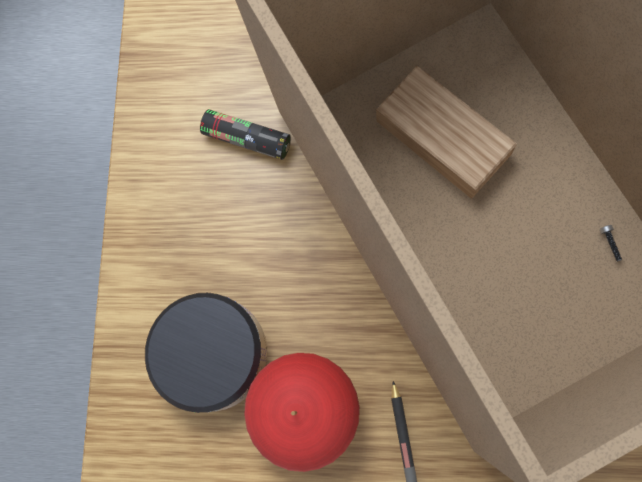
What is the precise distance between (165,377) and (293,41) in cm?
24.9

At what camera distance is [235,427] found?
1.658 feet

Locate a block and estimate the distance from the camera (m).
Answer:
(444, 132), 0.506 m

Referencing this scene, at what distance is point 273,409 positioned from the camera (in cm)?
43.6

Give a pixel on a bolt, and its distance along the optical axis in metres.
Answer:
(611,241), 0.498 metres

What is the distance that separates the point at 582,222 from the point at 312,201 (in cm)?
20.4

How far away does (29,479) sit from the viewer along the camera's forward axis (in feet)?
4.601

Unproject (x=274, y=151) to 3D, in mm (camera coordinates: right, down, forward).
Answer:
(-36, -69, 529)

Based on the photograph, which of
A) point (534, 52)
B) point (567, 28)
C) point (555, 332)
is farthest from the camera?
point (534, 52)

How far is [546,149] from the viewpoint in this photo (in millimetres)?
524

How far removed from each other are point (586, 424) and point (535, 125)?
270 mm

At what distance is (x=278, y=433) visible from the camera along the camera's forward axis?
43.3 centimetres

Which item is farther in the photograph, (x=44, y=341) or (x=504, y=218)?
(x=44, y=341)

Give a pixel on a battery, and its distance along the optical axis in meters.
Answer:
(245, 134), 0.531 meters

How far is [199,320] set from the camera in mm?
489

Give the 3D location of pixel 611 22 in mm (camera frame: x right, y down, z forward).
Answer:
(175, -131, 411)

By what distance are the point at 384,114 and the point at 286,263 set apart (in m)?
0.136

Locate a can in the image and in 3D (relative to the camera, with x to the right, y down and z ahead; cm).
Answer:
(205, 353), at (-8.2, 7.9, 48.4)

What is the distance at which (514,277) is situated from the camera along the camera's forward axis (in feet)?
1.659

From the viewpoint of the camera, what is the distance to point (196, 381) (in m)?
0.480

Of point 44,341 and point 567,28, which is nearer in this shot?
point 567,28
